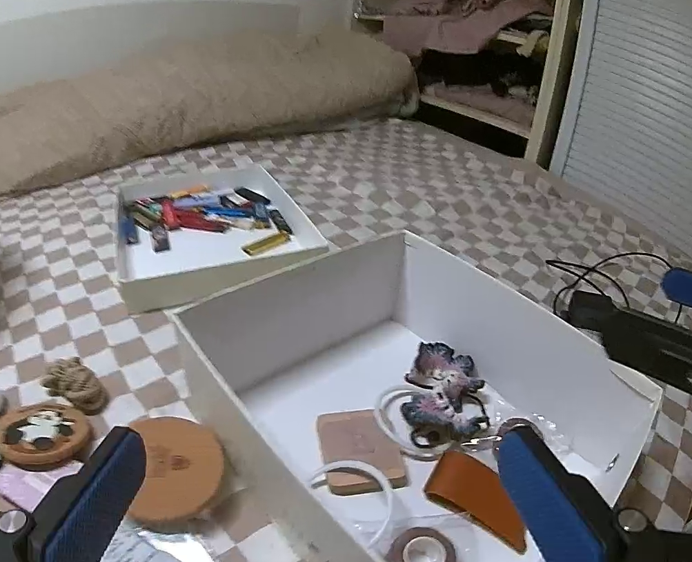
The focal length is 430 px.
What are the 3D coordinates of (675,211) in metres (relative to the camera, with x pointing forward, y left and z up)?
(0.791, -0.801, 0.183)

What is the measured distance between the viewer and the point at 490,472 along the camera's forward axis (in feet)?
1.00

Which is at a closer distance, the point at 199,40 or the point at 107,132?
the point at 107,132

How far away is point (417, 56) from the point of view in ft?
3.91

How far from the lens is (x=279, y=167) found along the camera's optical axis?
34.65 inches

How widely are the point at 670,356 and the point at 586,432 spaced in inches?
11.33

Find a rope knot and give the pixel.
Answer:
(74,381)

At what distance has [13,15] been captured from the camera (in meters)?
0.67

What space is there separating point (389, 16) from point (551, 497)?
1498 millimetres

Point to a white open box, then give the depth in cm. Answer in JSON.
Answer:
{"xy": [295, 319], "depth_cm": 38.8}

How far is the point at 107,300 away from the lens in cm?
47.2

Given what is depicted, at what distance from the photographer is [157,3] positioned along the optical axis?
3.058 feet

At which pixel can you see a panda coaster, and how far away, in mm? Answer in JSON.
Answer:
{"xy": [45, 435], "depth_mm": 273}

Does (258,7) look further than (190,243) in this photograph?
Yes

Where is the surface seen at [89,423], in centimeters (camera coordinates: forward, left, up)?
(31.2, 22.7, -12.4)

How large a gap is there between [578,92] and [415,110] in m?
0.53

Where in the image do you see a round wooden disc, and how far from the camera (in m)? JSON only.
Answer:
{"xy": [178, 467], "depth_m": 0.270}

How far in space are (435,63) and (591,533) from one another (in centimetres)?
151.4

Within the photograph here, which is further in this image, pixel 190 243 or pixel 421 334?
pixel 190 243

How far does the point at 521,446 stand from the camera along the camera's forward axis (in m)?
0.10

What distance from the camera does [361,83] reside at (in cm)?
109.1
